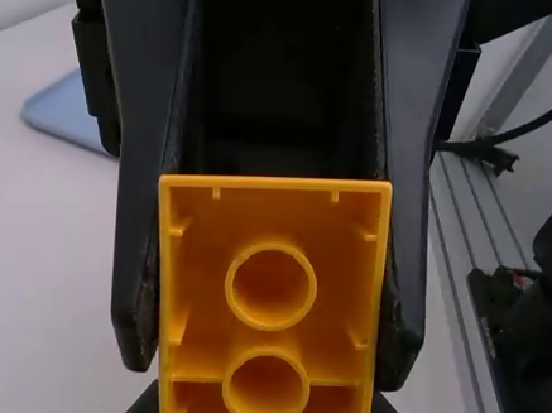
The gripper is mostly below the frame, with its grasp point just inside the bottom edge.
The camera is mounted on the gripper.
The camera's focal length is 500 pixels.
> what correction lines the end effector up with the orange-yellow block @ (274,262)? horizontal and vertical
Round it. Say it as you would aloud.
Zero centimetres to the right; four centimetres up.
